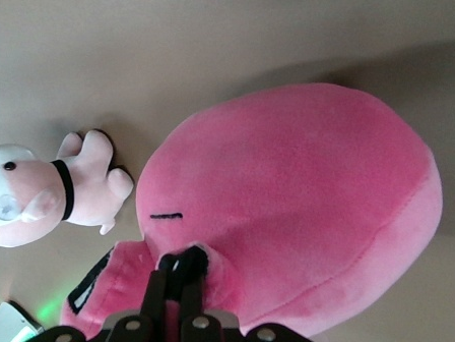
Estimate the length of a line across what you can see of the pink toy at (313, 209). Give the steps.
True size ≈ 16.6 cm
Endpoints: (137, 211), (441, 208)
Size in pixels = √((441 − 137)² + (211 − 208)²) = 304 px
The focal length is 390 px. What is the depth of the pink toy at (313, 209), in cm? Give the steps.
Depth = focal length × true size / size in pixels = 390 × 16.6 / 304 = 21.3 cm
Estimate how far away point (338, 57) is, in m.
0.30
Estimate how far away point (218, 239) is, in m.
0.19
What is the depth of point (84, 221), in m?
0.49
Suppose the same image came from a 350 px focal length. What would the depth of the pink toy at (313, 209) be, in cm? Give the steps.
Depth = focal length × true size / size in pixels = 350 × 16.6 / 304 = 19.1 cm
